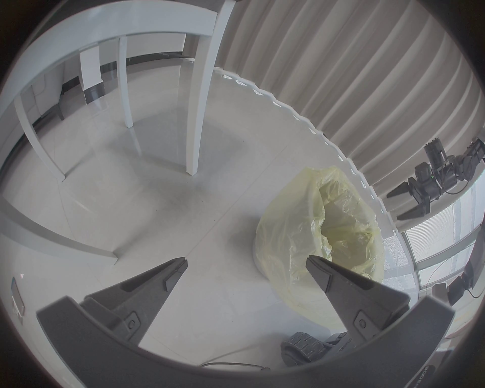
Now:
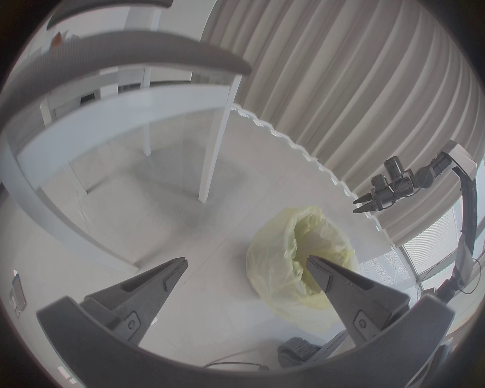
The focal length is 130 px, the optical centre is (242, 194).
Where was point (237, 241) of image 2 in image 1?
[235, 220]
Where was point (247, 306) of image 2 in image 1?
[249, 299]
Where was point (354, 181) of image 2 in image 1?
[362, 159]
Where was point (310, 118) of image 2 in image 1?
[316, 87]
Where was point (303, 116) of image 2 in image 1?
[307, 85]
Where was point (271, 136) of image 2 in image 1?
[273, 106]
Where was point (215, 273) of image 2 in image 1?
[210, 260]
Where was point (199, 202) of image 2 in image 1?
[188, 175]
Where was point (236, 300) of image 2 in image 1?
[236, 292]
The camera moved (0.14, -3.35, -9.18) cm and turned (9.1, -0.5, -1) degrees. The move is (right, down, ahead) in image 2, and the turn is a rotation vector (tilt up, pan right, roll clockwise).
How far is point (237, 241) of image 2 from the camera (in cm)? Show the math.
In image 1: (235, 220)
Lens distortion: small
With the camera's turn undone = (235, 220) rotated by (-9.1, 0.5, 1) degrees = (235, 242)
Parallax in x = 235 − 237 = -2 px, too small to triangulate
Estimated depth ≈ 46.4 cm
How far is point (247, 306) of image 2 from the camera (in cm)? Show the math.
In image 1: (249, 299)
Lens distortion: too large to triangulate
Estimated depth ≈ 33.5 cm
